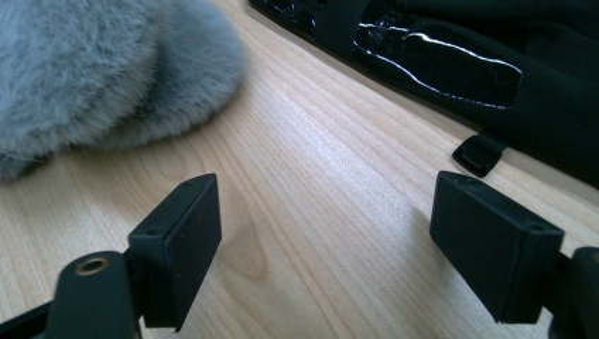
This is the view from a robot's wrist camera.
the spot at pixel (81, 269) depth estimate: 2.1 in
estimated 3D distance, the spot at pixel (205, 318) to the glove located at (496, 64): 5.4 in
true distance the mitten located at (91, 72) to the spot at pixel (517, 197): 6.1 in
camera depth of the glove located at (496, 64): 4.5 in
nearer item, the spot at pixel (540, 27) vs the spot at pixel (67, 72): The spot at pixel (67, 72)
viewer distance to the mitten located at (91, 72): 3.9 in
